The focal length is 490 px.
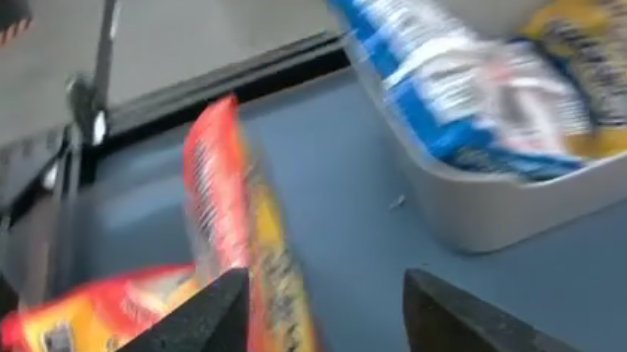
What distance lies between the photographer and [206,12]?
1960 mm

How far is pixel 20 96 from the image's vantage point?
195.8 cm

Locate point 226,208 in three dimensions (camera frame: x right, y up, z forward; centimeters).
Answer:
(-2.8, -1.0, 15.2)

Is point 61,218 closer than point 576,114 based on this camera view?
No

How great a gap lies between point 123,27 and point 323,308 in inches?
82.31

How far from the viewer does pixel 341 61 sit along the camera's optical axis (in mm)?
356

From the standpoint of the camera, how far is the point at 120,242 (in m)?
0.317

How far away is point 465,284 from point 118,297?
0.569 feet

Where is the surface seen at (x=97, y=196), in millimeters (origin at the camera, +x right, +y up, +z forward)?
(-158, -15, 345)

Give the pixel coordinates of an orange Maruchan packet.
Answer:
[248,275]

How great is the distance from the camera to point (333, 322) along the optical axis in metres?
0.252

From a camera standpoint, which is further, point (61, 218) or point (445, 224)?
point (61, 218)

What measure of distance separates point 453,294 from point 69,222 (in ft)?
0.973

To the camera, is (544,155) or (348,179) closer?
(544,155)

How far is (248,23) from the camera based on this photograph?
1.847 metres

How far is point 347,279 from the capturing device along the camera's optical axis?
26.5 cm

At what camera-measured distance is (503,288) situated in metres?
0.243
